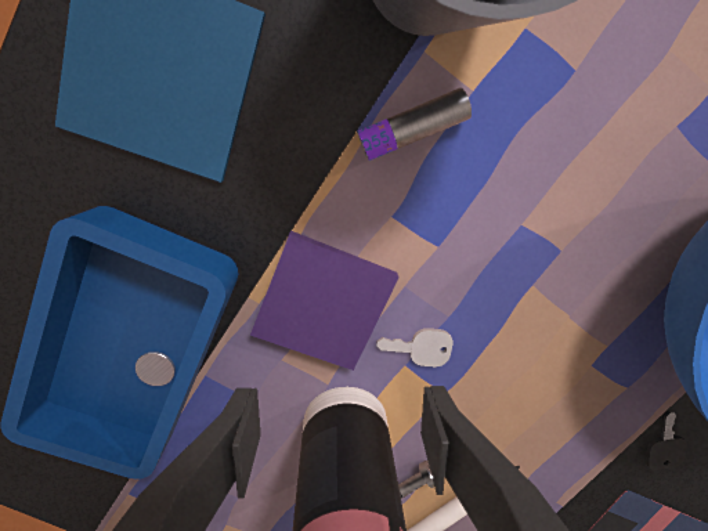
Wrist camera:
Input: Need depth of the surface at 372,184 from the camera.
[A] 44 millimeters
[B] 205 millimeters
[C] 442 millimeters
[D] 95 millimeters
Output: B
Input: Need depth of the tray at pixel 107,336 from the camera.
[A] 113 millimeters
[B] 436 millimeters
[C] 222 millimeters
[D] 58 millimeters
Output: C
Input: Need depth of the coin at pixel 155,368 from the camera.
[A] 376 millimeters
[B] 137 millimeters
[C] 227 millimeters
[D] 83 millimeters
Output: C
